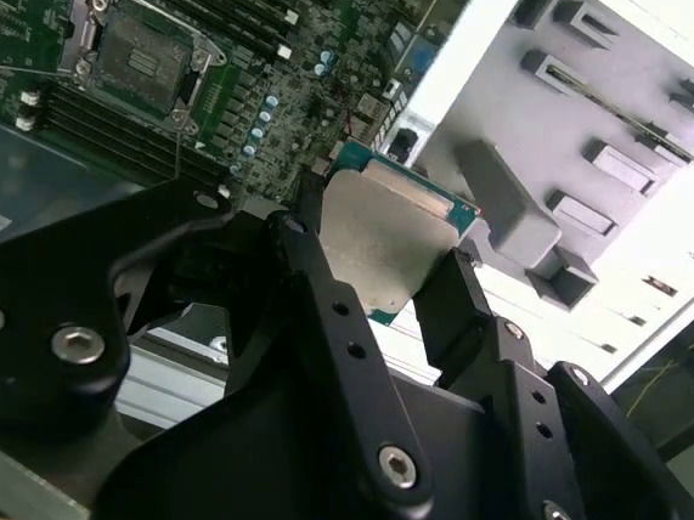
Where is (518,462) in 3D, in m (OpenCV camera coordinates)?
(0.026, 0.031, 0.074)

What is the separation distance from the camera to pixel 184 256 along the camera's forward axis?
0.10 meters

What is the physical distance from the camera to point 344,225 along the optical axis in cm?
14.1

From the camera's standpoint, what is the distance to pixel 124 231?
83 millimetres

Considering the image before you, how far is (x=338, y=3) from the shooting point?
0.32m

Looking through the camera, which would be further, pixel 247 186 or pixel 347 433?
pixel 247 186

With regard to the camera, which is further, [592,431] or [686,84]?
[686,84]

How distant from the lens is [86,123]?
35.7cm

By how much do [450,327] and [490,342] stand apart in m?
0.02

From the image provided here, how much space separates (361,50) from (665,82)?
225 mm

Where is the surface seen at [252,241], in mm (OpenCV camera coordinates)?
(-21, -4, 109)

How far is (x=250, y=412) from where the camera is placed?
6.9 cm

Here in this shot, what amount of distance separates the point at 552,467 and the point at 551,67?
0.31m

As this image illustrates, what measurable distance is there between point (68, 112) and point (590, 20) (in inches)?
14.70

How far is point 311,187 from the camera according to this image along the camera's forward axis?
0.439 ft

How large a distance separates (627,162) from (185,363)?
350 mm

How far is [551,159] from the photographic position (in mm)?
379

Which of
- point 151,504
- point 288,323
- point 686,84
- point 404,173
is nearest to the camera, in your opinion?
point 151,504

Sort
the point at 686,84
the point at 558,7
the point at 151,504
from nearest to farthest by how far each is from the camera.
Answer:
the point at 151,504, the point at 558,7, the point at 686,84

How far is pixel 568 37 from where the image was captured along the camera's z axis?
0.33m

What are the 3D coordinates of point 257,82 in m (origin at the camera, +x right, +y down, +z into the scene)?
(-0.064, -0.127, 0.342)

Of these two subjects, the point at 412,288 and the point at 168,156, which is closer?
the point at 412,288

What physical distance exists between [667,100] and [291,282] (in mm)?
384
